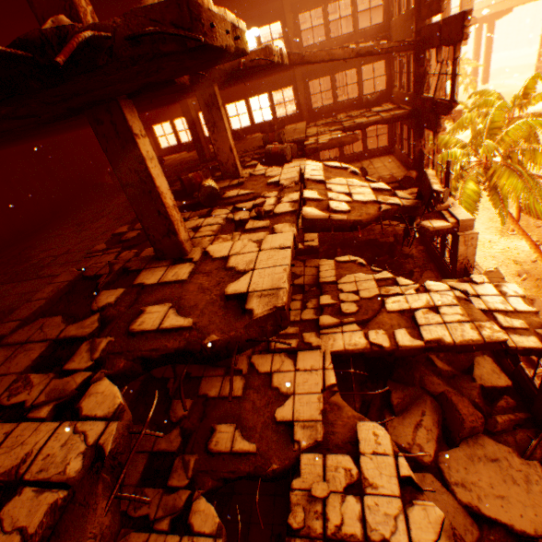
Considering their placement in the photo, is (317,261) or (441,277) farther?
(441,277)

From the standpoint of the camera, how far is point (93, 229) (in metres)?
8.79

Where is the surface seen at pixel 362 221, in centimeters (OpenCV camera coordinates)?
(186, -101, 600)

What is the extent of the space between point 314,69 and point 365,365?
15.4 metres

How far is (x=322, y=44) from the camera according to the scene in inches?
599

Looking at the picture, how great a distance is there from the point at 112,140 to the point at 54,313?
3.05 metres

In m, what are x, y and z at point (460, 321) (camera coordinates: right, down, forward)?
(4.22, 1.11, 6.67)

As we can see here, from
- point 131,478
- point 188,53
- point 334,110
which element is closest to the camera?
point 188,53

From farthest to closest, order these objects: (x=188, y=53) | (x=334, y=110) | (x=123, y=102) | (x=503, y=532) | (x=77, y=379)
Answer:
1. (x=334, y=110)
2. (x=503, y=532)
3. (x=123, y=102)
4. (x=77, y=379)
5. (x=188, y=53)

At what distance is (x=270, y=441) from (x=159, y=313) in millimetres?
3297

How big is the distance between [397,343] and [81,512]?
604 cm

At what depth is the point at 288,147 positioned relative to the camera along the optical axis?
10.7m

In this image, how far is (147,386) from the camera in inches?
288

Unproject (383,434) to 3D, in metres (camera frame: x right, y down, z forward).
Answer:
(1.92, 2.77, 5.12)

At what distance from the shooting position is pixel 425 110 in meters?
11.1

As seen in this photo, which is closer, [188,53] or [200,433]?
[188,53]

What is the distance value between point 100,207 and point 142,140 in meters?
7.87

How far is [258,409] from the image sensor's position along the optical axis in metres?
6.10

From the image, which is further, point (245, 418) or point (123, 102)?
point (245, 418)

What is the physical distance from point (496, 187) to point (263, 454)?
18473mm

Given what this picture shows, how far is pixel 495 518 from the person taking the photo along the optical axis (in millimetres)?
5838

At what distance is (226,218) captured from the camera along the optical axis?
681 cm

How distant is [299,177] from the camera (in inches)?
322
